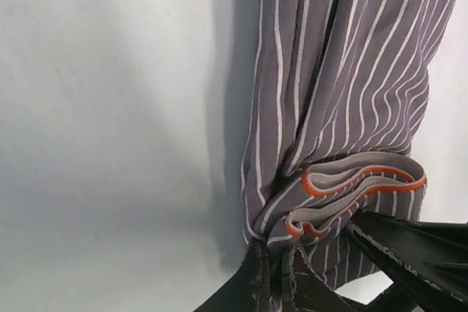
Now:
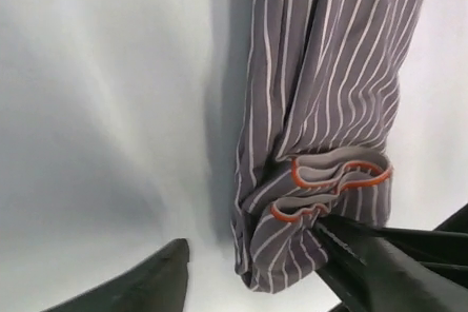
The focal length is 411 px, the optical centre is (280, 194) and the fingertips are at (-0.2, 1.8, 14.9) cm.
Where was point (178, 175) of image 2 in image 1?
[178, 193]
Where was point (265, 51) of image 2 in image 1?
[276, 51]
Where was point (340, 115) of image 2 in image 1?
[361, 122]
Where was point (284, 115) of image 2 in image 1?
[297, 127]
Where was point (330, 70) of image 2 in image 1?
[352, 71]
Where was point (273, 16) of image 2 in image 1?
[287, 7]
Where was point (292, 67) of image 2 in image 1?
[308, 71]
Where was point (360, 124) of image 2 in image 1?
[384, 131]
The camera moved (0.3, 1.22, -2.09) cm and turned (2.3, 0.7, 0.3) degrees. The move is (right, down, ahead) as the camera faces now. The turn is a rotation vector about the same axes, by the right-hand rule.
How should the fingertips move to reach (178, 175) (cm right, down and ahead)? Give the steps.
In image 1: (178, 193)
Lens distortion: small
Without the rotation = (178, 193) rotated by (-2.3, -0.7, -0.3) degrees = (173, 210)
Parallax in y = 210 − 175 = 35 px
Pixels from centre = 210 − 194 = 16 px
Depth = (focal length × move down − pixels from centre × move ahead) ÷ parallax = (411 × 1.22 − 16 × (-2.09)) ÷ 35 = (501.42 − (-33.44)) ÷ 35 = 534.86 ÷ 35 = 15.3 cm
Right of the camera = (x − centre x) × depth ÷ focal length = (178 − 280) × 15.3 ÷ 411 = -3.8 cm
Down from the camera = (y − centre y) × depth ÷ focal length = (175 − 194) × 15.3 ÷ 411 = -0.7 cm
Offset = (right, down, depth) − fingertips = (-3.8, -0.7, 15.3) − (-0.2, 1.8, 14.9) = (-3.6, -2.5, 0.4) cm
Between the fingers? no
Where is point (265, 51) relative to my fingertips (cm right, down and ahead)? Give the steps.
In image 1: (276, 51)
Lens distortion: small
Without the rotation = (276, 51) rotated by (-2.3, -0.7, -0.3) degrees = (270, 69)
Parallax in y = 69 − 51 = 18 px
Pixels from centre = 69 − 194 = -125 px
Depth = (focal length × move down − pixels from centre × move ahead) ÷ parallax = (411 × 1.22 − (-125) × (-2.09)) ÷ 18 = (501.42 − 261.25) ÷ 18 = 240.17 ÷ 18 = 13.3 cm
Right of the camera = (x − centre x) × depth ÷ focal length = (265 − 280) × 13.3 ÷ 411 = -0.5 cm
Down from the camera = (y − centre y) × depth ÷ focal length = (51 − 194) × 13.3 ÷ 411 = -4.6 cm
Offset = (right, down, depth) − fingertips = (-0.5, -4.6, 13.3) − (-0.2, 1.8, 14.9) = (-0.3, -6.4, -1.6) cm
Between the fingers? no
